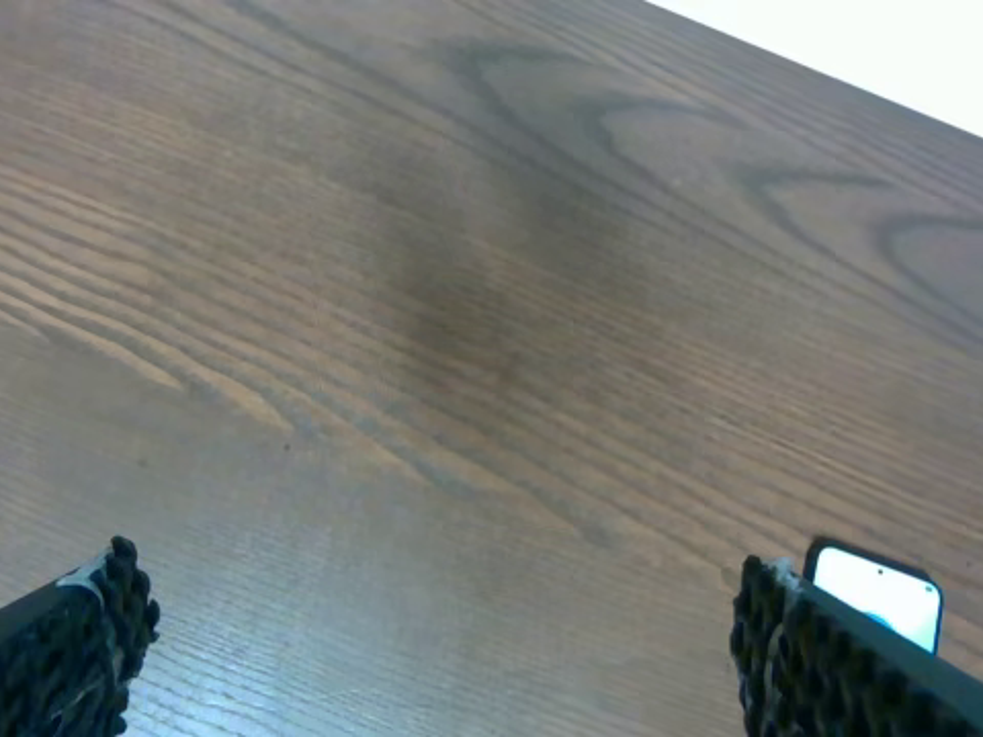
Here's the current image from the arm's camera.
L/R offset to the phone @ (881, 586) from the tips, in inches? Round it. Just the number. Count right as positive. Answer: 9
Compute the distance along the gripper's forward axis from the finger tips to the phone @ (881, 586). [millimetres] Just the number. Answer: 198
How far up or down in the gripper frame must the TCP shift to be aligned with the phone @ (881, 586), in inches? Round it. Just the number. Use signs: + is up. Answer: -7
